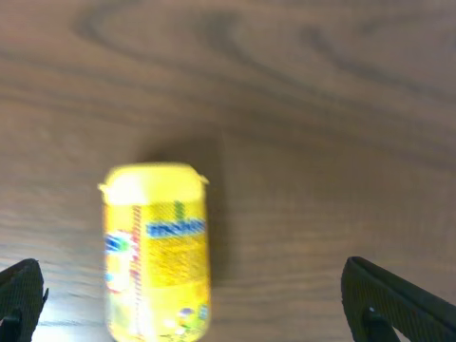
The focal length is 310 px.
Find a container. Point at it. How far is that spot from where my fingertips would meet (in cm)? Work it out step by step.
Where the fingertips would meet: pixel (186, 282), depth ~ 9.5 cm
Container: pixel (155, 215), depth ~ 15.5 cm
Ahead = object depth - fingertip depth = 15.5 - 9.5 = 6.0 cm
Right of the fingertips ~ -1.6 cm
Down from the fingertips ~ -1.2 cm
Straight-line distance = sqrt(ahead**2 + right**2 + down**2) = sqrt(6.0**2 + (-1.6)**2 + (-1.2)**2) = 6.3 cm
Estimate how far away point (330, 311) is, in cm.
21.0
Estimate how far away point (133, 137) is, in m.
0.214
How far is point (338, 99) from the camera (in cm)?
22.5
